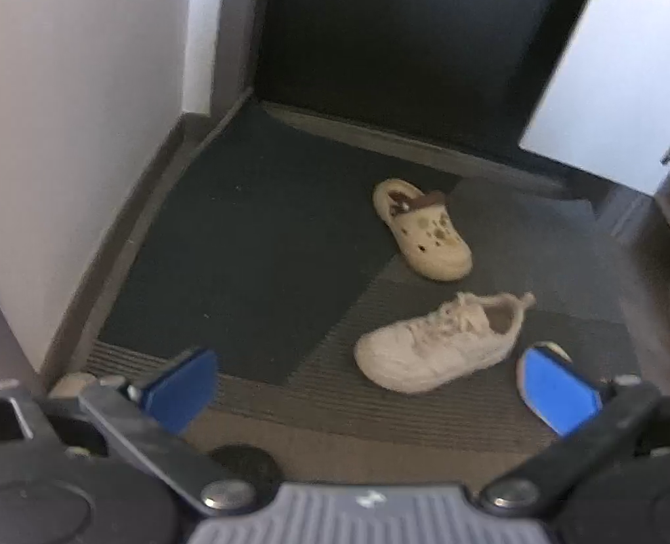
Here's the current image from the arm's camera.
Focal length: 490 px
Input: Order the point at (600, 362) and the point at (502, 496) by distance to the camera: which is closest?
[A] the point at (502, 496)
[B] the point at (600, 362)
Output: A
Input: Which has the larger depth value, the point at (373, 220) or the point at (119, 78)?
[A] the point at (119, 78)
[B] the point at (373, 220)
Output: B
Input: does the point at (302, 369) sit further than 100 centimeters away from the lens
[A] No
[B] Yes
Output: A
Input: Looking at this photo, what's the depth of the point at (401, 443)?
[A] 33 centimeters
[B] 68 centimeters
[C] 16 centimeters
[D] 8 centimeters
Output: B
Input: So how far is the point at (401, 443) from the point at (302, 369)?
[A] 18 centimeters
[B] 11 centimeters
Output: A
Input: i need the depth for the point at (110, 323)
[A] 70 centimeters
[B] 112 centimeters
Output: A
